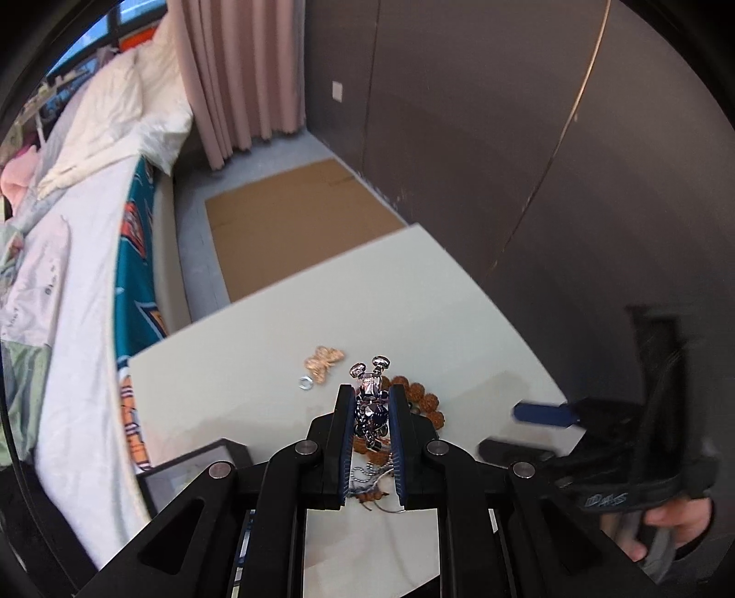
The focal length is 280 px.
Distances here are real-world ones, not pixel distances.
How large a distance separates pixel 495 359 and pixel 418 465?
0.253 metres

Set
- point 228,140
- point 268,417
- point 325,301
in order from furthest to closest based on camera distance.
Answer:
point 228,140 → point 325,301 → point 268,417

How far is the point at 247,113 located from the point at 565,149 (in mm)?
1432

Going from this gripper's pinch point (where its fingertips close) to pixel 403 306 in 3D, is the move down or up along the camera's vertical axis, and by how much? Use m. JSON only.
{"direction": "up", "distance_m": 0.050}

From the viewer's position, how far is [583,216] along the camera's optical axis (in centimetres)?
43.5

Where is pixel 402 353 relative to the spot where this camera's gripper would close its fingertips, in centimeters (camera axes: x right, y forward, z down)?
(3.5, 16.5, 0.0)

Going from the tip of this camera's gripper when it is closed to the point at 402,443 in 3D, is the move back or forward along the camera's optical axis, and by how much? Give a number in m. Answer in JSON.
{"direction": "back", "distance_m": 0.046}

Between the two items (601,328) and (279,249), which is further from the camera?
(279,249)

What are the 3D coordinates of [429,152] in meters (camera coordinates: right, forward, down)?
(0.185, 0.753, -0.516)

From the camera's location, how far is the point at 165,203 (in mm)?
743

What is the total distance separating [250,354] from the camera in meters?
0.281

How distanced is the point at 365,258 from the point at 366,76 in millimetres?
936

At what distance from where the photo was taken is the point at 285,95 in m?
1.110

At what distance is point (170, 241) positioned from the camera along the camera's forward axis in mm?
698

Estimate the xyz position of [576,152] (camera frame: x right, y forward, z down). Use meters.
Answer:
(0.412, 0.374, -0.332)

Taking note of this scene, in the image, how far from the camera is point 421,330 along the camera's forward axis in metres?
0.309

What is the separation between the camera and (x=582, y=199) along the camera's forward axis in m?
0.419

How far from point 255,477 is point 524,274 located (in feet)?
2.478

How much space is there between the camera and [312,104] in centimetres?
121.7

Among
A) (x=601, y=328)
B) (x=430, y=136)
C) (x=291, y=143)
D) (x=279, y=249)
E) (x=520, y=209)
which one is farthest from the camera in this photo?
(x=291, y=143)

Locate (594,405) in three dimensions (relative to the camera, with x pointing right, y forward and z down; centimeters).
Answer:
(18.6, 17.1, 7.1)

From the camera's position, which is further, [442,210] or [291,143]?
[291,143]

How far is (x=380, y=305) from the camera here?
1.055ft

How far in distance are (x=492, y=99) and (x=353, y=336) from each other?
63.9 cm

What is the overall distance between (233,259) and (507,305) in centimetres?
91.8

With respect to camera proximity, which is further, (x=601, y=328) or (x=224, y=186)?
(x=224, y=186)

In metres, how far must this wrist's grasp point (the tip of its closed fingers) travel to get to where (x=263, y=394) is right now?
0.173
